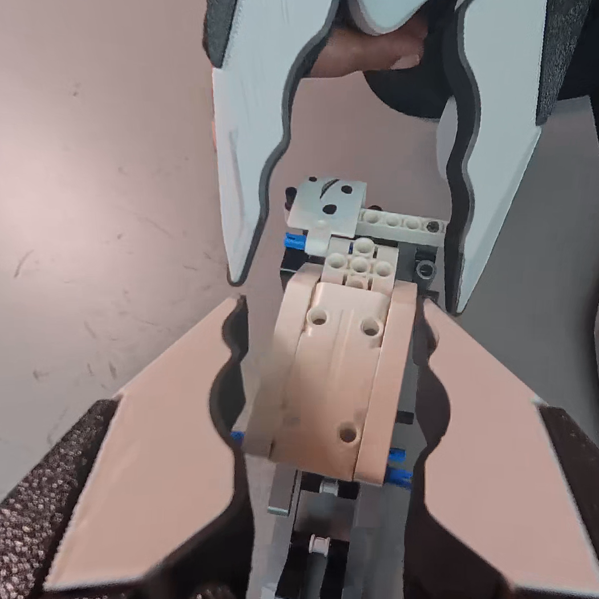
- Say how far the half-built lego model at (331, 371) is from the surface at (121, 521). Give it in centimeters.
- About 7.4 cm.
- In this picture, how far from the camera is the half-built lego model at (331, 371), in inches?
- About 5.2 in.
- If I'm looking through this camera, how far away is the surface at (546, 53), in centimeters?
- About 13.7 cm.
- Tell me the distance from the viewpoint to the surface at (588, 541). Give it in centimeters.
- About 6.0 cm.
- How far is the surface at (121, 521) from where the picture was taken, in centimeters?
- About 6.8 cm.
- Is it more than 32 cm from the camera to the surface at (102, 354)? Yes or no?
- No.
